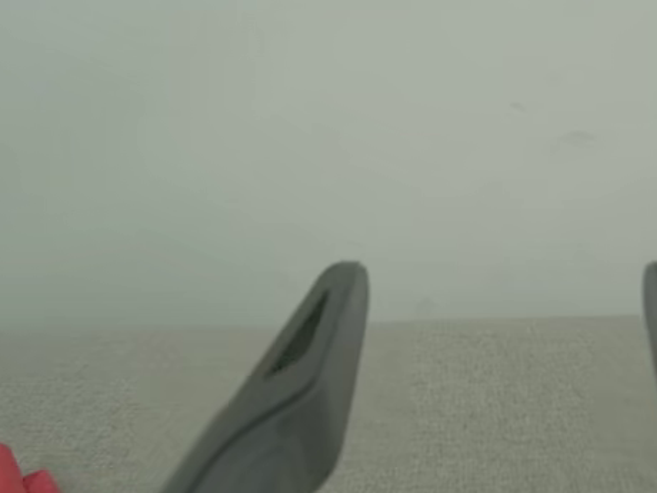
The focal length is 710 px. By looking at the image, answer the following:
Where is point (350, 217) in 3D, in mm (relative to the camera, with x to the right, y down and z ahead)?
(21, -26, 634)

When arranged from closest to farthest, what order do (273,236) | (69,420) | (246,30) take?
(69,420) < (246,30) < (273,236)

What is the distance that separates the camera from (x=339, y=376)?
93 millimetres

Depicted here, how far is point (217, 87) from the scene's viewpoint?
2.003 ft

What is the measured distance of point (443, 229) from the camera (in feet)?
2.04

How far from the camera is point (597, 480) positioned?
0.29m

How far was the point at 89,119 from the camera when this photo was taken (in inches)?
25.38

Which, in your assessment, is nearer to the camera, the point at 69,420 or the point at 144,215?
the point at 69,420

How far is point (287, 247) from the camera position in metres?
0.66

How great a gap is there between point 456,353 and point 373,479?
119 millimetres

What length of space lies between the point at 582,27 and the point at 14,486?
1.560 ft

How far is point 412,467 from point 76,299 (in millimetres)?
487

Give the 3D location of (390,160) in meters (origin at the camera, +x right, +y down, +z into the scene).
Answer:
(0.054, -0.074, 0.606)

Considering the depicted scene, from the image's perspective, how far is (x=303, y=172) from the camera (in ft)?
2.05

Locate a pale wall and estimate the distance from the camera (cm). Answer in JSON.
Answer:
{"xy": [446, 20], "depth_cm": 55.1}

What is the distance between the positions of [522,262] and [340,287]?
1.783ft

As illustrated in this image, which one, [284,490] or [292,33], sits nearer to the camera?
[284,490]

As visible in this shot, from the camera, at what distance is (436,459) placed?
31.7cm
